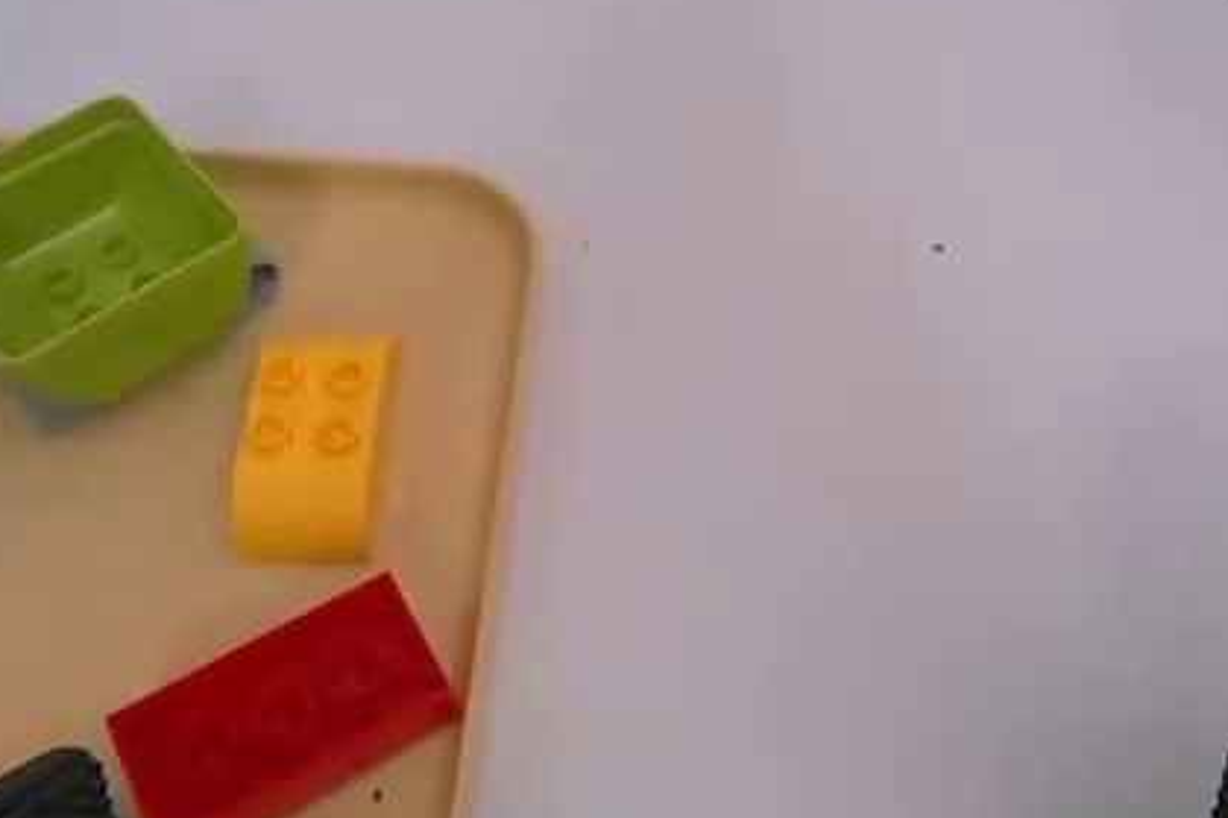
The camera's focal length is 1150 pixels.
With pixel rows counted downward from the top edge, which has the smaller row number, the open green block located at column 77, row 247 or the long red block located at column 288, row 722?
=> The open green block.
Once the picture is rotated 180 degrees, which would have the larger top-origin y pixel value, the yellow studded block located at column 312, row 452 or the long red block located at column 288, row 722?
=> The yellow studded block.
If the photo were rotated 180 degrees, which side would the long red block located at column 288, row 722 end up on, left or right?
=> Right.
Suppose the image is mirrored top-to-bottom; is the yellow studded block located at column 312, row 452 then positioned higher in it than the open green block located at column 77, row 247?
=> Yes.
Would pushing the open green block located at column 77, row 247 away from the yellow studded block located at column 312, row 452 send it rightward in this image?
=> No.
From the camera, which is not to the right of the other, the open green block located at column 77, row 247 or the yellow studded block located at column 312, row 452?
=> The open green block.
